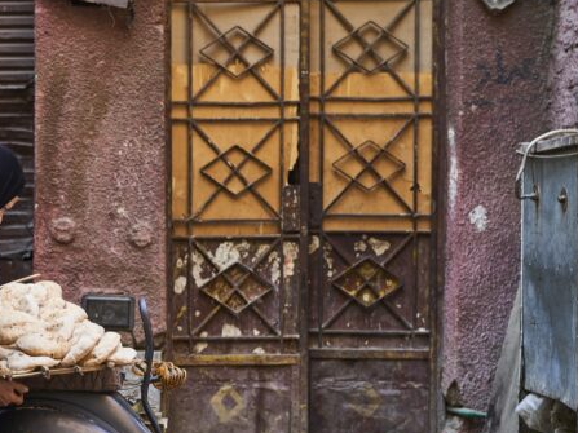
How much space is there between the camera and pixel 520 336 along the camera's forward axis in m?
5.97

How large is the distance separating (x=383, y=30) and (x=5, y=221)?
2344 mm

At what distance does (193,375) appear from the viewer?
718 cm

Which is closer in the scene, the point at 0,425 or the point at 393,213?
the point at 0,425

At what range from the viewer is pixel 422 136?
7.29m

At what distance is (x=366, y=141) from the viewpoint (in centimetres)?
727

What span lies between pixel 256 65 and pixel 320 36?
1.27 feet

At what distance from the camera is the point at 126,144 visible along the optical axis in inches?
271

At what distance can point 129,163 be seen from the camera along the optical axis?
6897mm

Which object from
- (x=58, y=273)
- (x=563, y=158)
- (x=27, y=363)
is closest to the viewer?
(x=27, y=363)

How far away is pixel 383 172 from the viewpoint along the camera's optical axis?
728cm

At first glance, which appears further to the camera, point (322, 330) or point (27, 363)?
point (322, 330)

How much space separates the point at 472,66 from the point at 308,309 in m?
1.58

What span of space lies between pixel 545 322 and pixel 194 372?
233cm

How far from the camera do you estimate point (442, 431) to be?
23.6 feet

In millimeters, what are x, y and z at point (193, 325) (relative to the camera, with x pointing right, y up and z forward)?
(-529, -601, 7181)

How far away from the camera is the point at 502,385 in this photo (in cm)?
633

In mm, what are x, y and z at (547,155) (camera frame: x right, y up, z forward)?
(1058, 247, 5482)

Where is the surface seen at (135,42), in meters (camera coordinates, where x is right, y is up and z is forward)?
(-0.82, 0.92, 6.90)

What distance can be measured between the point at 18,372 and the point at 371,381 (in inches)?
130

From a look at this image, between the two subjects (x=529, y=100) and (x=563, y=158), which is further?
(x=529, y=100)

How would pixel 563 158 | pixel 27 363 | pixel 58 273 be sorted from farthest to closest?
1. pixel 58 273
2. pixel 563 158
3. pixel 27 363

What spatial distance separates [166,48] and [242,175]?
808 mm
